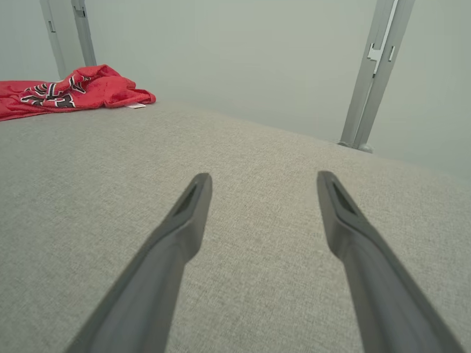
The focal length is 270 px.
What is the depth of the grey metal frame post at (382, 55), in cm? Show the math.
Real span ≈ 7.6 cm
Endpoints: (364, 51), (395, 59)
Apparent span = sqrt((395 - 364)^2 + (59 - 51)^2) = 32 px
Distance from the camera = focal length * real span / apparent span = 270 * 7.6 / 32 = 64.1 cm
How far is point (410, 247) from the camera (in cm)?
25.7
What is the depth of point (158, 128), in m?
0.43
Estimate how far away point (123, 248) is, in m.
0.23
